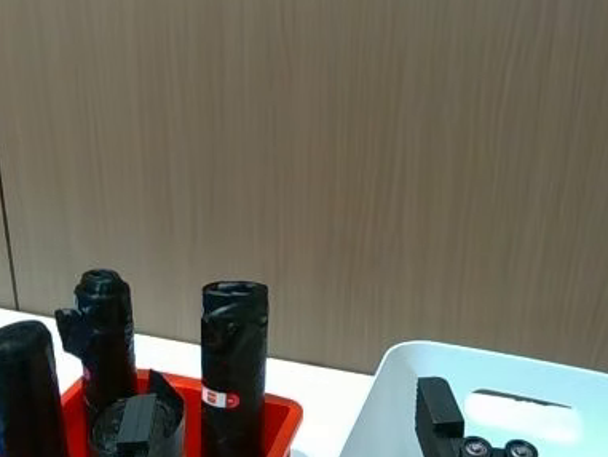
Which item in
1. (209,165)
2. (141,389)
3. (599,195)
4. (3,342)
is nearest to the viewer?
(3,342)

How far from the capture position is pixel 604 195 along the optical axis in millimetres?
525

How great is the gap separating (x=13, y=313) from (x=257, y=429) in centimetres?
42.3

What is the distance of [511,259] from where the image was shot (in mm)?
563

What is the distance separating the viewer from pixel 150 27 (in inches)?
22.88

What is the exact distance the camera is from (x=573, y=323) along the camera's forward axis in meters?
0.567

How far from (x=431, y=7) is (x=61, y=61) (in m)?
0.364

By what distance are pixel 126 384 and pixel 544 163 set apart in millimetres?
377

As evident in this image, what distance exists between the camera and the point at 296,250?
0.616m

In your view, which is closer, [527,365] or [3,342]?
[3,342]

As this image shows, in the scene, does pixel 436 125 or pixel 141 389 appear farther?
pixel 436 125

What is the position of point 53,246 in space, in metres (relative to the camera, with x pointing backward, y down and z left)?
(-0.693, 0.021, 0.281)

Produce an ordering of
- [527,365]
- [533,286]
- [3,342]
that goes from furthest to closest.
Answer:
1. [533,286]
2. [527,365]
3. [3,342]

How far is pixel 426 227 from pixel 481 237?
0.048 metres

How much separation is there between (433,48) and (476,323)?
252mm

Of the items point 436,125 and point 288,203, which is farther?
point 288,203

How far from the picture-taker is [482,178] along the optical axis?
21.50 inches

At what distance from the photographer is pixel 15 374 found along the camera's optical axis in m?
0.348

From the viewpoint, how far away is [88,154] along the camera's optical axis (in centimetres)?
64.3

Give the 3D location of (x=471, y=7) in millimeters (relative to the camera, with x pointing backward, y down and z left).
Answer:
(-504, -178, -134)

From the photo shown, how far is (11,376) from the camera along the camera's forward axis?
34.7cm

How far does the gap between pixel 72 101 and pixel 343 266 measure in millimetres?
321

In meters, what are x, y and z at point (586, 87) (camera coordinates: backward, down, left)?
(-0.501, -0.112, -0.223)
